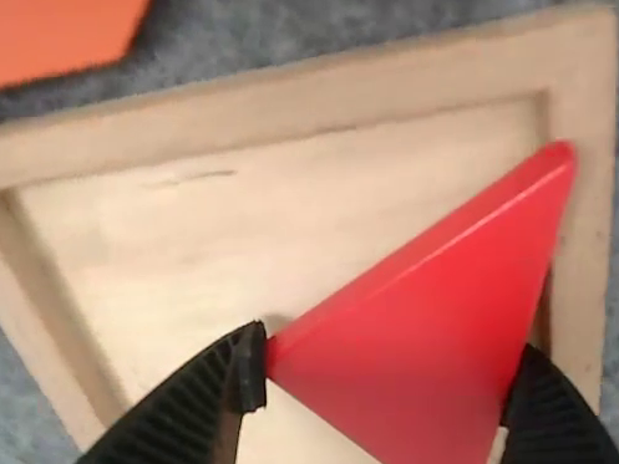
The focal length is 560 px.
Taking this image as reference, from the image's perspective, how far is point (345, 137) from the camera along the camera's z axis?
107 mm

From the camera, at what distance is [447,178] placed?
0.108 meters

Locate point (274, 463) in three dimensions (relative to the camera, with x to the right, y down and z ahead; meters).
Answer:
(-0.010, 0.064, 0.155)

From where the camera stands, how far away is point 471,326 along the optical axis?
107mm

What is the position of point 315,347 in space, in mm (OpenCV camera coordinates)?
(1, 23, 112)

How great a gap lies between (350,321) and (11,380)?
0.101 metres

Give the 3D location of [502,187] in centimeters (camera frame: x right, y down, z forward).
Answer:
(3.4, -0.8, 10.0)

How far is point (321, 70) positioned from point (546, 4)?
3.9cm

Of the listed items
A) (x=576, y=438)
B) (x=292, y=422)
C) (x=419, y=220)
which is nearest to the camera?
(x=576, y=438)

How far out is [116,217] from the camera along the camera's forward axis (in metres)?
0.121

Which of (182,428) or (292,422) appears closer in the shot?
(182,428)

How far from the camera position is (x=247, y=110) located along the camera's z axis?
0.099 m

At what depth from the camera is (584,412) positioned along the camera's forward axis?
0.314 feet

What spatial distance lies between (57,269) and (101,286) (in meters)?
0.010

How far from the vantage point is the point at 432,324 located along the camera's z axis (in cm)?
10.7

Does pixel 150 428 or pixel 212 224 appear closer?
pixel 150 428

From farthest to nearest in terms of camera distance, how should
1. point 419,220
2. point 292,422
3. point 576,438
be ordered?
point 292,422 → point 419,220 → point 576,438

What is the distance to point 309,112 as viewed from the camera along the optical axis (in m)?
0.098

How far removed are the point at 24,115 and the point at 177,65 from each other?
3.5 centimetres

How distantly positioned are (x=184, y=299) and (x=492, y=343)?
68 millimetres

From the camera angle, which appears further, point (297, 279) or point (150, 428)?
point (297, 279)

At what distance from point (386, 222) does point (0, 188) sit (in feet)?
0.253

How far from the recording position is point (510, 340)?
0.353 feet
